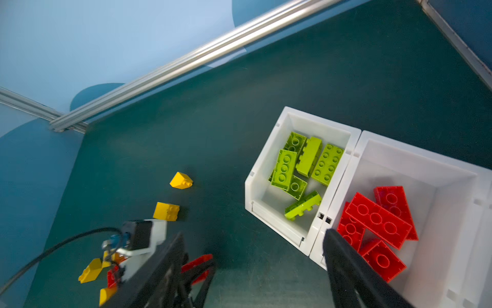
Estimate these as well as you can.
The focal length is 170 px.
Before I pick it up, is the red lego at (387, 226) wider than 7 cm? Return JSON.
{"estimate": false}

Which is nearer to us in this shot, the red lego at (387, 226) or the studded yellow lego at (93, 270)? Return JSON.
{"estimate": "red lego"}

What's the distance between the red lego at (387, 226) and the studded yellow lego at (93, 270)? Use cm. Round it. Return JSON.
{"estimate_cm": 61}

